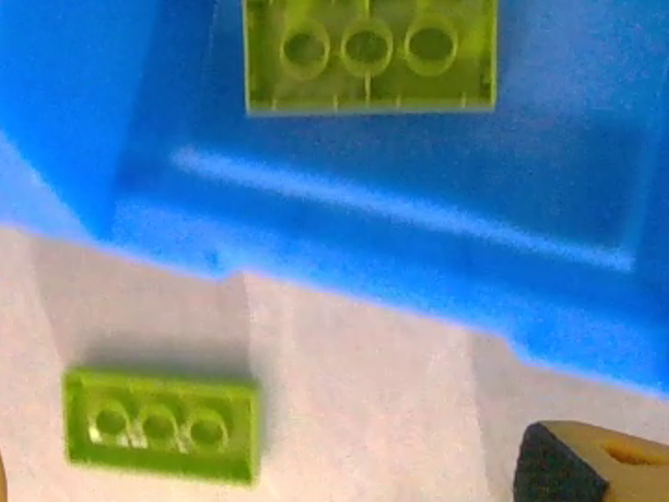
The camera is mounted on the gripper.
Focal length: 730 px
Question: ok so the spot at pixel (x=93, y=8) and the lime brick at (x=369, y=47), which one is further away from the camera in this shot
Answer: The lime brick at (x=369, y=47)

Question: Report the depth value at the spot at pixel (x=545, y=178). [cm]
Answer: 20.8 cm

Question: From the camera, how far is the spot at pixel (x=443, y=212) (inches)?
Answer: 8.4 in

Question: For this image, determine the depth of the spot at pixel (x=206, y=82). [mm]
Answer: 211 mm

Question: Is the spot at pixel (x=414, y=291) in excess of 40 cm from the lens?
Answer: No

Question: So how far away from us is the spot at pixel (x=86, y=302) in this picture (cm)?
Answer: 23.7 cm

